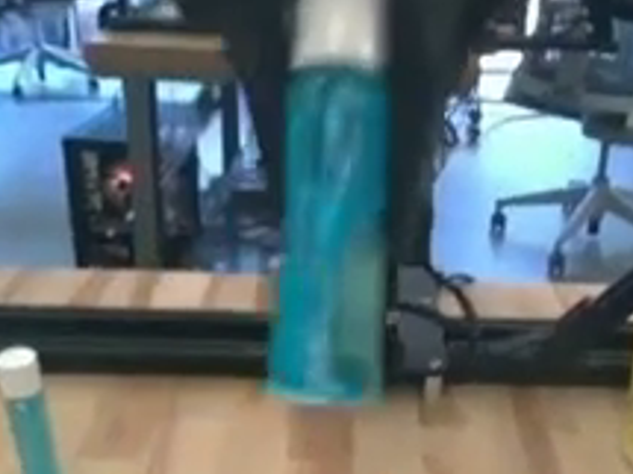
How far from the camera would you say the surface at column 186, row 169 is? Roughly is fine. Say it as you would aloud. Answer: Two hundred sixty-five centimetres.
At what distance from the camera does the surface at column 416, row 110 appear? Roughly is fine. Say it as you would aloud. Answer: Twenty-one centimetres.
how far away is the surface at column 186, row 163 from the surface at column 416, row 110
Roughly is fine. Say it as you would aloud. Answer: Two hundred forty-eight centimetres.
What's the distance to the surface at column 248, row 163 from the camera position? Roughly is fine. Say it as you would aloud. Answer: Two hundred ninety-seven centimetres.
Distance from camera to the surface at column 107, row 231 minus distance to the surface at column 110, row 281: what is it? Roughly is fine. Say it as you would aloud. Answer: One hundred seventy-seven centimetres.
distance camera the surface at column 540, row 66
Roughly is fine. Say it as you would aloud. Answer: Three hundred nine centimetres.
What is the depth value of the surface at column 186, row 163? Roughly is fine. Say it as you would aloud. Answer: Two hundred sixty-five centimetres.
